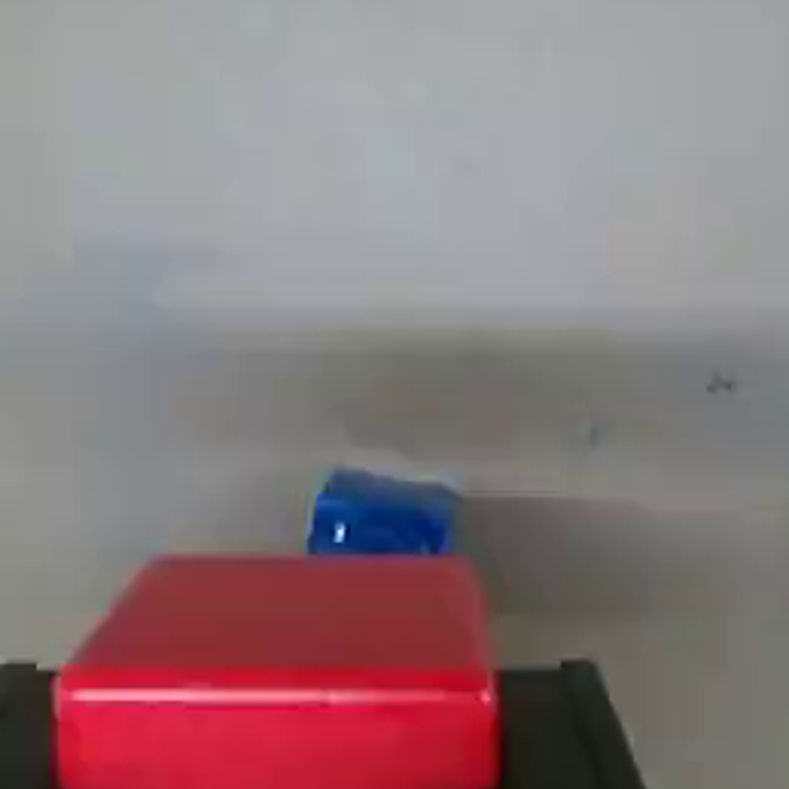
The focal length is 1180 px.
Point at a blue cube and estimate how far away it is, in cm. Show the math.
Position in the image: (379, 513)
Edges: (312, 511), (458, 511)
Apparent size = 458 - 312 = 146 px
Actual size ≈ 3.5 cm
Depth = focal length · actual size / apparent size = 1180 · 3.5 / 146 = 28.3 cm
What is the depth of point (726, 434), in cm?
29.5
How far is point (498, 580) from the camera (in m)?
0.30
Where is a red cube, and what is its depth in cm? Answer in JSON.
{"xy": [278, 781], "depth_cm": 12.4}
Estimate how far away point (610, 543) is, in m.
0.30
